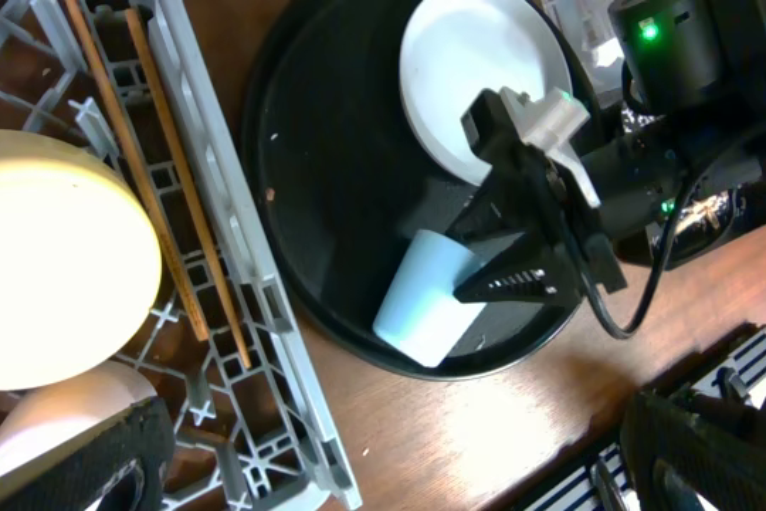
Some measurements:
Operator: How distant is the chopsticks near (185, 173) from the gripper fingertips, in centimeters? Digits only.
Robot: 26.1
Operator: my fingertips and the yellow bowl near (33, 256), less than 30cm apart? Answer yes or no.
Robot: Yes
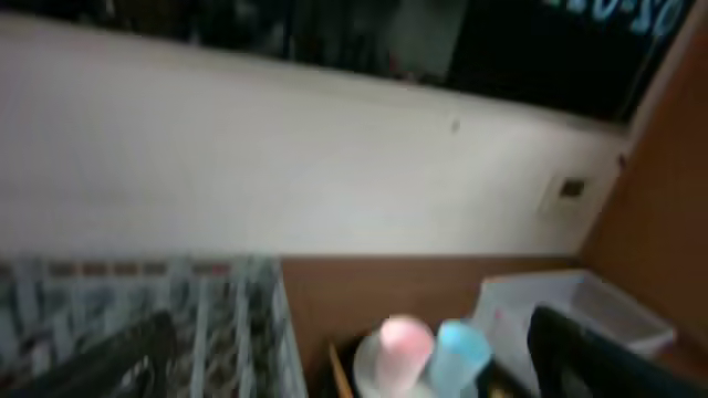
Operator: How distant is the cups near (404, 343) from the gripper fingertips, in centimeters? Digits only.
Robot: 43.3
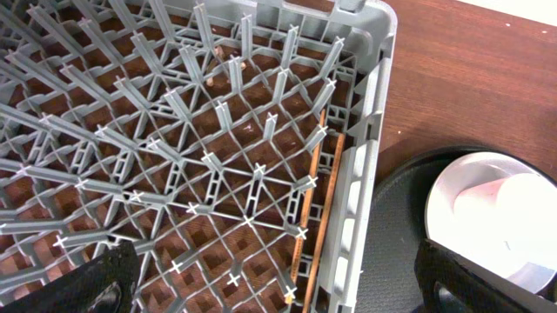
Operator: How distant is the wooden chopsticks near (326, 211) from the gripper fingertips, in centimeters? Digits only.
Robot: 26.0
